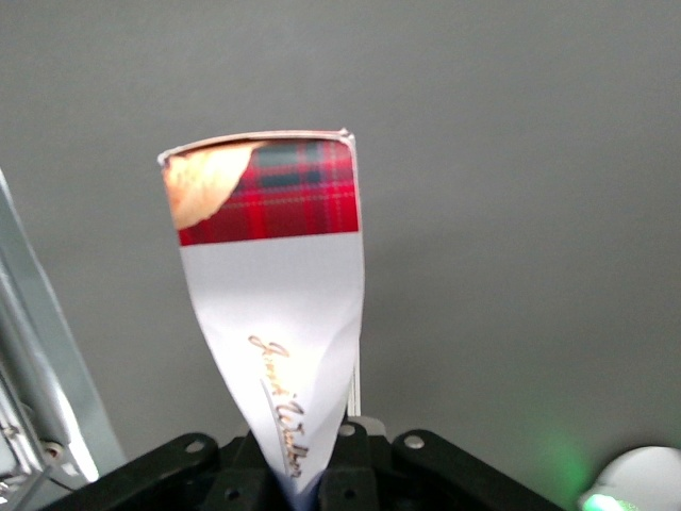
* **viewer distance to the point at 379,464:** 10.8 cm
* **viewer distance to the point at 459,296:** 50.0 cm
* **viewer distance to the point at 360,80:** 42.2 cm
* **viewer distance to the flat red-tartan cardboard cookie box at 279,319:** 8.8 cm
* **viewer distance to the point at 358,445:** 10.9 cm
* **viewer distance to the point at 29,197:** 40.8 cm
